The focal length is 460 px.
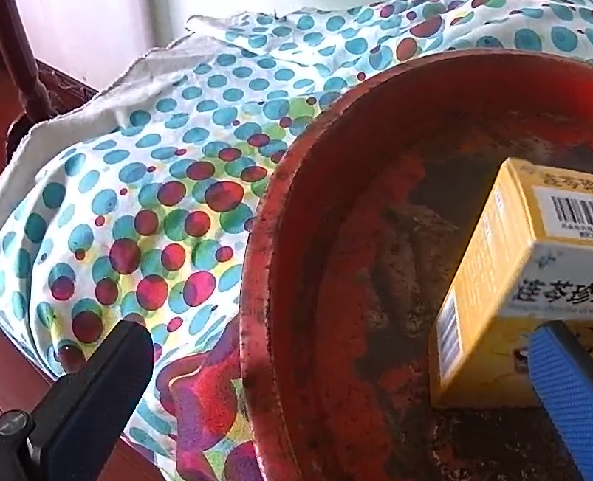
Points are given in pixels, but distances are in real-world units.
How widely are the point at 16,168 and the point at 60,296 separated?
0.598 ft

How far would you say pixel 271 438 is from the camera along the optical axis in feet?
0.362

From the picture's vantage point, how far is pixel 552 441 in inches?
5.53

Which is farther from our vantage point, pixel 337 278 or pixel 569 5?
pixel 569 5

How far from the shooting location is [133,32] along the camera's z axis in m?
0.816

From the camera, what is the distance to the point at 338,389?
0.157 meters

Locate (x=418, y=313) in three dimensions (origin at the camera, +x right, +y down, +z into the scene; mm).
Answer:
(48, 30, 174)

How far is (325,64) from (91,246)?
301 mm

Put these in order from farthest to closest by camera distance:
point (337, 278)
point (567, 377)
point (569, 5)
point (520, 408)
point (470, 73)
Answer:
1. point (569, 5)
2. point (470, 73)
3. point (337, 278)
4. point (520, 408)
5. point (567, 377)

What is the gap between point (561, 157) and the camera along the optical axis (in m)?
0.229

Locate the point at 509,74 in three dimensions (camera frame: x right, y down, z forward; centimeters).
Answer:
(12.6, -9.8, 23.5)

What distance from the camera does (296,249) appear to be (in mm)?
171

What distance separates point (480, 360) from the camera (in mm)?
125

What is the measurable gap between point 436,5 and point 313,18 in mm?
182

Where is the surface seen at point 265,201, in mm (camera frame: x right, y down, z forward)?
(-11, -13, 158)

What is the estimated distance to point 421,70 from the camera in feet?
0.704

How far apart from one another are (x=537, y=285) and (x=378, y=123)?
132mm

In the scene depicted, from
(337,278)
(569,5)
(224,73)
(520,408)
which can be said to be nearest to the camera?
(520,408)

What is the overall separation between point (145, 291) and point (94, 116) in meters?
0.247

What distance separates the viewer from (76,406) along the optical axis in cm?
7.8

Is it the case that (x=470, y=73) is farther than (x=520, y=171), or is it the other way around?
(x=470, y=73)

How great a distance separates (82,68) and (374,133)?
1.112 m

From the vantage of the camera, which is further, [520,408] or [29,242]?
[29,242]
